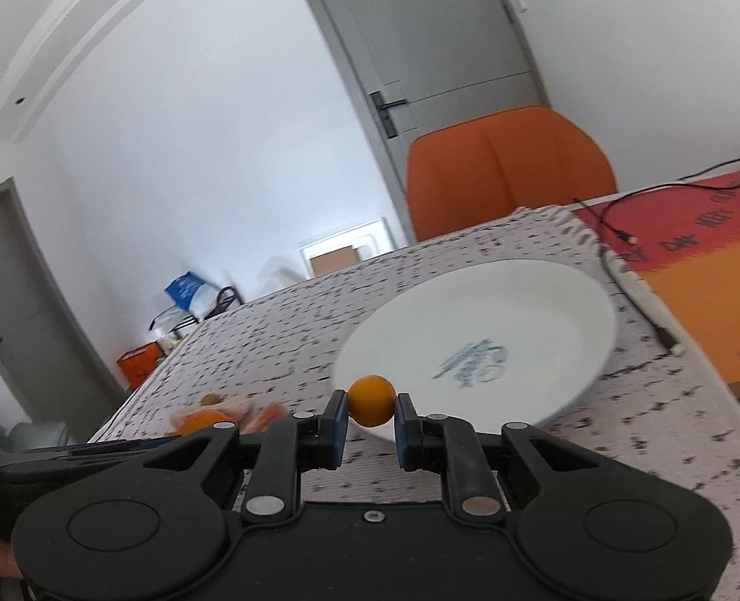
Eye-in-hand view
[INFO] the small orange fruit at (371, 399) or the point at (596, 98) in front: the small orange fruit at (371, 399)
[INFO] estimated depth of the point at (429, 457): 9.1 centimetres
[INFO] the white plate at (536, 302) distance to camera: 27.5 centimetres
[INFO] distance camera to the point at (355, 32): 137.2 centimetres
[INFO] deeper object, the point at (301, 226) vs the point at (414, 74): the point at (301, 226)
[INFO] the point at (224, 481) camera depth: 7.1 centimetres
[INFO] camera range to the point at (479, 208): 74.4 centimetres
